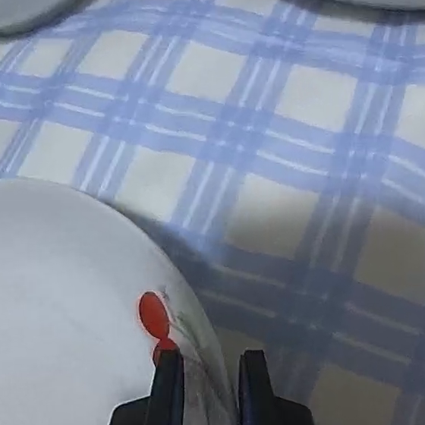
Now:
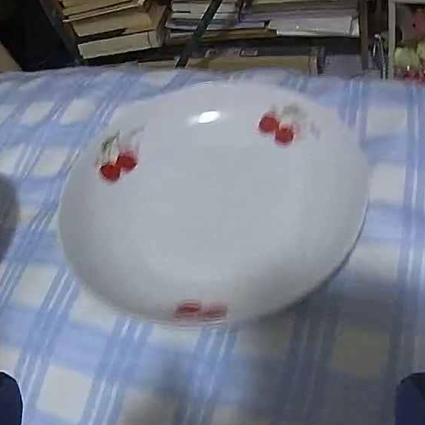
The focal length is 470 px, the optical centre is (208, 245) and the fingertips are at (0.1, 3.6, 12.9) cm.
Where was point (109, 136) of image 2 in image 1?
out of view
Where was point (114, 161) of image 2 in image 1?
out of view
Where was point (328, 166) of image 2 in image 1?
out of view
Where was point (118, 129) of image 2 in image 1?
out of view
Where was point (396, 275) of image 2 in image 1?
out of view
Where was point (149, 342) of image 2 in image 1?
[315, 27]
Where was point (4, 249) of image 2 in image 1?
out of view
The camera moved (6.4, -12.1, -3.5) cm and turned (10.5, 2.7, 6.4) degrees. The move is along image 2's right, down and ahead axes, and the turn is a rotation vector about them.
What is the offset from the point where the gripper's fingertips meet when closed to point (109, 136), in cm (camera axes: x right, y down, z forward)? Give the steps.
Match in image 1: out of view, so can't triangulate
Depth ~ 31.5 cm
Right of the camera ~ -6.9 cm
Down from the camera ~ -7.5 cm
Offset = (right, down, depth) - fingertips = (-6.9, -7.5, 31.5) - (0.1, 3.6, 12.9) = (-7.0, -11.1, 18.6) cm
If I closed now, would that point be between the fingertips? no
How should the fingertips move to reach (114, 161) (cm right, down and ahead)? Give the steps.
Match in image 1: out of view, so can't triangulate
Depth ~ 31.6 cm
Right of the camera ~ -6.5 cm
Down from the camera ~ -5.8 cm
Offset = (right, down, depth) - fingertips = (-6.5, -5.8, 31.6) - (0.1, 3.6, 12.9) = (-6.6, -9.4, 18.7) cm
If I closed now, would that point be between the fingertips? no
